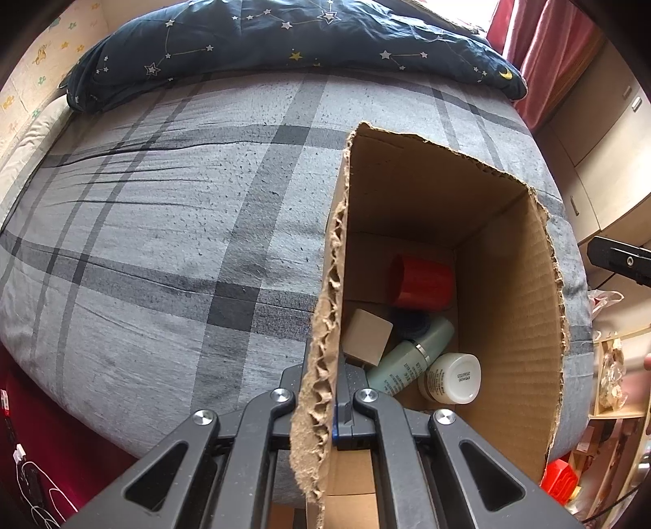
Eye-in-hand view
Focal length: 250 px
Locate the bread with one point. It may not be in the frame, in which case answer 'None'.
None
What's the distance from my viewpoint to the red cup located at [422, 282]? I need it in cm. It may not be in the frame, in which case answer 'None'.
Depth: 18.0 cm.
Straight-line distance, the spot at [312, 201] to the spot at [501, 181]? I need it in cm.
roughly 17.5 cm
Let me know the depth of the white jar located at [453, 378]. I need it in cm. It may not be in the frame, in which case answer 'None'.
It's roughly 15.1 cm from the lens.
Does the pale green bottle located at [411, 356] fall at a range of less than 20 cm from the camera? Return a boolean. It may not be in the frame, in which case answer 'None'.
True
